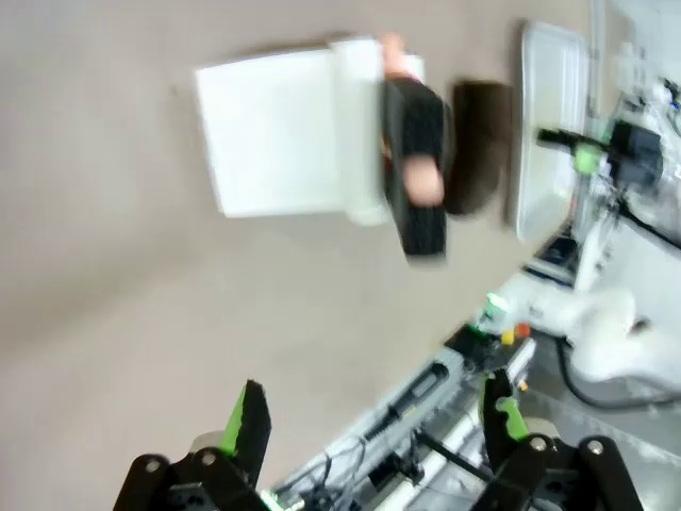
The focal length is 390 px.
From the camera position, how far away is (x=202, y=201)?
0.805 feet

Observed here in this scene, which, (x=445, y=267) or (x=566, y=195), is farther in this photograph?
(x=566, y=195)

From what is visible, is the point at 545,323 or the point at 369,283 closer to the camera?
the point at 369,283

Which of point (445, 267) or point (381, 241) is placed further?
point (445, 267)

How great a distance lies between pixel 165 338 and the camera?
258 mm

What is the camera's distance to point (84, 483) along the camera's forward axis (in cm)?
23.3

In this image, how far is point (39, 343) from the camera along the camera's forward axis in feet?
0.627

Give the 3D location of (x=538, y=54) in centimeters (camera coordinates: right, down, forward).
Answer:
(31.9, -33.1, 50.1)

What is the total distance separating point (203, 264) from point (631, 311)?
95.0 cm

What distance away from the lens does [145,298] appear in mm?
238

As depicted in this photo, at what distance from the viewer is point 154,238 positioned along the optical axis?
0.231 metres

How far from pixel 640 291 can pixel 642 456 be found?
1503mm

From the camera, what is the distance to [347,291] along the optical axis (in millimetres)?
378

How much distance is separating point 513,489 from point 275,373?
0.295 m

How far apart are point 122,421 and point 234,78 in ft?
0.850

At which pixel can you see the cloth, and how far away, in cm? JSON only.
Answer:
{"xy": [479, 144], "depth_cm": 39.0}

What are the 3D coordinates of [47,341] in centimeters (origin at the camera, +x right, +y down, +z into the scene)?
(-18.9, 5.1, 19.5)

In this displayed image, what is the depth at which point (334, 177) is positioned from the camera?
0.770 ft
